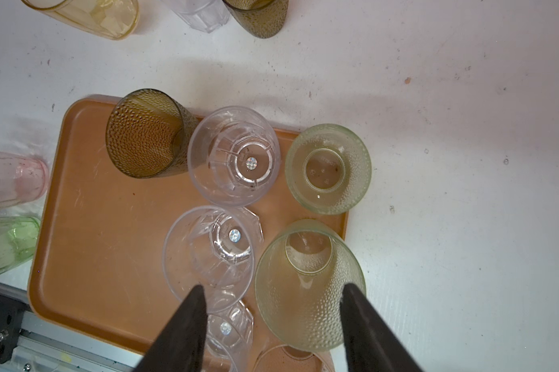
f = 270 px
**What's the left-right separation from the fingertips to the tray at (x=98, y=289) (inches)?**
left by 8.3 in

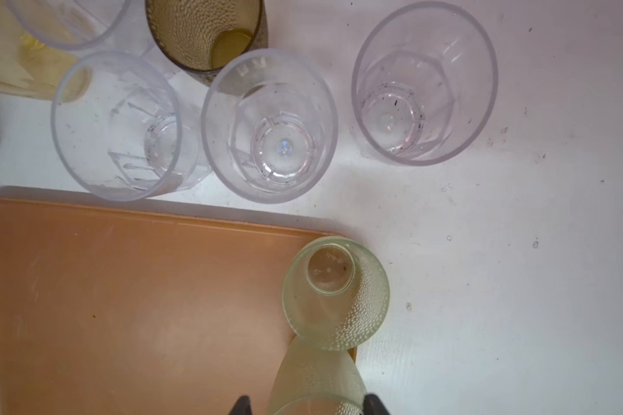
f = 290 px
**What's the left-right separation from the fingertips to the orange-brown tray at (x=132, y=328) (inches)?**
left by 6.6 in

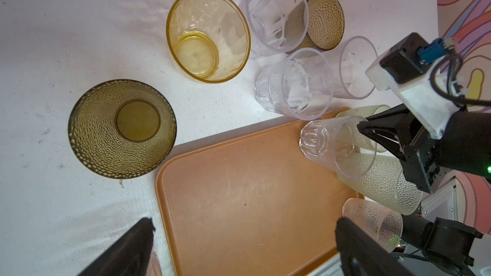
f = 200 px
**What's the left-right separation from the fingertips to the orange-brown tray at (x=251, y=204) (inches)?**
right by 0.6 in

